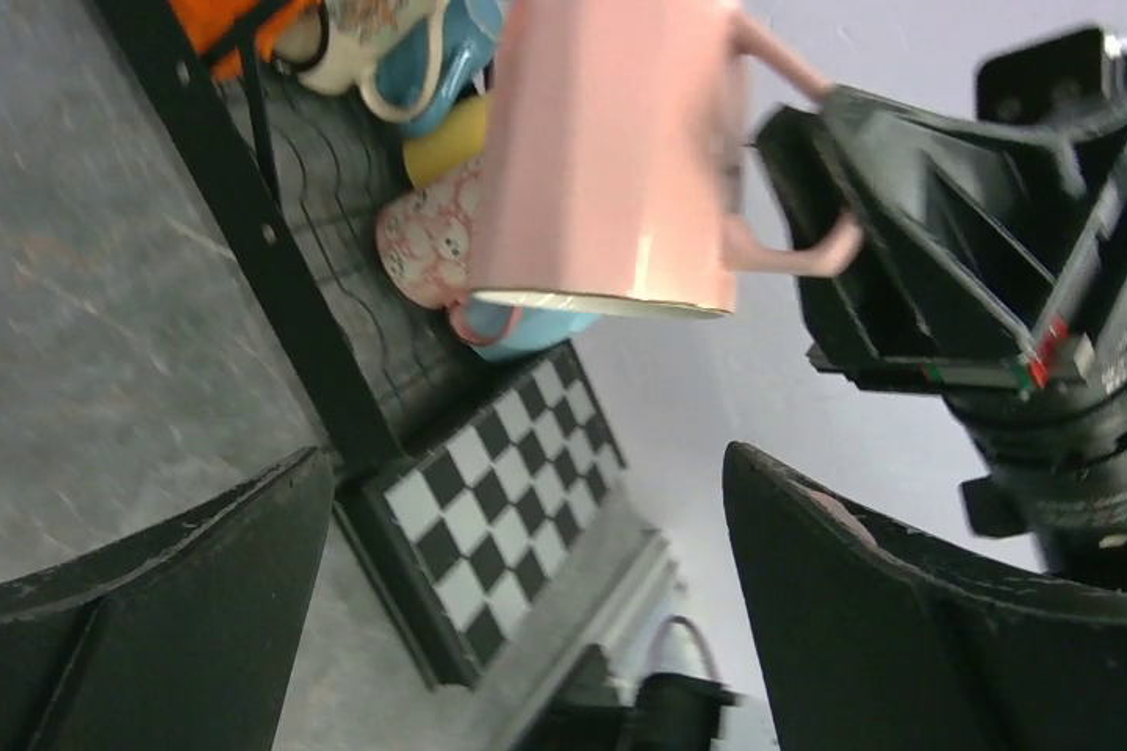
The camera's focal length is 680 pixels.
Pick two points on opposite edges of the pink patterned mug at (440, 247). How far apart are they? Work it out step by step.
Actual size ≈ 12.1 cm
Opposite edges: (424, 187), (465, 341)
Size in pixels = √((465 - 424)² + (341 - 187)²) = 159 px
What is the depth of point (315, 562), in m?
0.137
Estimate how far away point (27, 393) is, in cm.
31.5
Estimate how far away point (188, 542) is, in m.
0.092
